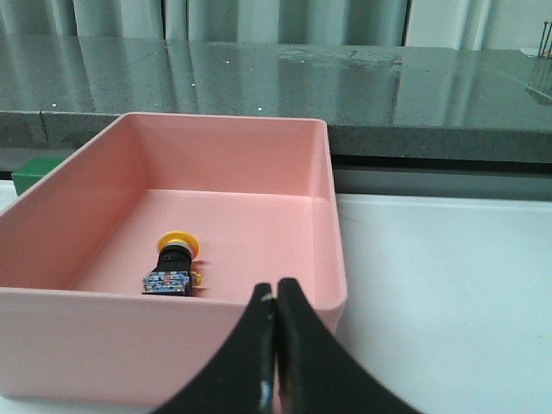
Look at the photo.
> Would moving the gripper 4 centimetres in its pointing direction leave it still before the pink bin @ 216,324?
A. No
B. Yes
B
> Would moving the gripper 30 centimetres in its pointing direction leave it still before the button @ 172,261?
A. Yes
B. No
B
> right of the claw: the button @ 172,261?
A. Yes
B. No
B
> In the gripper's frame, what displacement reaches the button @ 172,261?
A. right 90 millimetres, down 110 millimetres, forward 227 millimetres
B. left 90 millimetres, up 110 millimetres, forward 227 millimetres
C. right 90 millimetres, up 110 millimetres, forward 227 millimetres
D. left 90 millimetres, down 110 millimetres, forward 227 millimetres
D
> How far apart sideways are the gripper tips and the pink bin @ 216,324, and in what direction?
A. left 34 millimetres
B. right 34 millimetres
A
